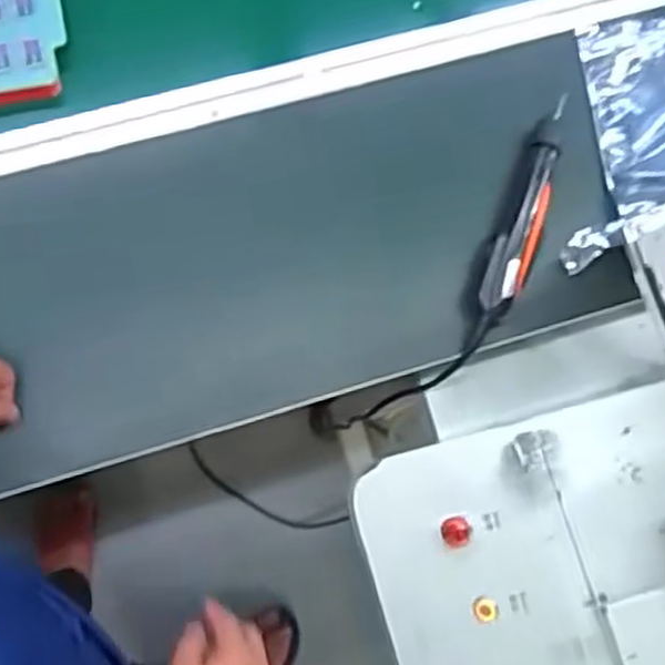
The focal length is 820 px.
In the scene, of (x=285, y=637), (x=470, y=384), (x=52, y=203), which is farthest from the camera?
(x=285, y=637)

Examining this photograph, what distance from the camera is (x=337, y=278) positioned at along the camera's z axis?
2.714 feet

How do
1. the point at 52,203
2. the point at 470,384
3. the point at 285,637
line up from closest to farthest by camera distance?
the point at 52,203 → the point at 470,384 → the point at 285,637

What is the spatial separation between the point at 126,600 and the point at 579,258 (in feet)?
3.173

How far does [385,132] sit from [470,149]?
87 millimetres

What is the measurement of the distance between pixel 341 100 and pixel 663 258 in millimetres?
342

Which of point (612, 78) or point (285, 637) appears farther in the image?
point (285, 637)

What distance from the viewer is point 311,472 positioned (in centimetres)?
145.5

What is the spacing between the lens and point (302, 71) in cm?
84.4

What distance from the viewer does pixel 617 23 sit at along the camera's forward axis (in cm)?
89.9

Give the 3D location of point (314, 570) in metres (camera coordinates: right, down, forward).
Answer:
(-0.038, 0.408, 1.429)

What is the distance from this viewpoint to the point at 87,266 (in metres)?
0.811

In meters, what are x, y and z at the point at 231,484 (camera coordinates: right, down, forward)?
(-0.185, 0.268, 1.448)

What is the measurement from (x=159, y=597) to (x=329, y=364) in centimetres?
79.9

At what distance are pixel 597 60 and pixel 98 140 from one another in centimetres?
53.5

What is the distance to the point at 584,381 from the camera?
2.938 feet

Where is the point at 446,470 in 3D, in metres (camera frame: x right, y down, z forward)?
(0.096, 0.120, 0.736)

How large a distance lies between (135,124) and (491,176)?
361 mm

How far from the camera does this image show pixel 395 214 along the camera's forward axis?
0.829 meters

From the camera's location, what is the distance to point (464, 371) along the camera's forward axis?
883 millimetres

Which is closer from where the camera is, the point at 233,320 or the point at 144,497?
the point at 233,320

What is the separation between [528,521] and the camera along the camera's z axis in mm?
717
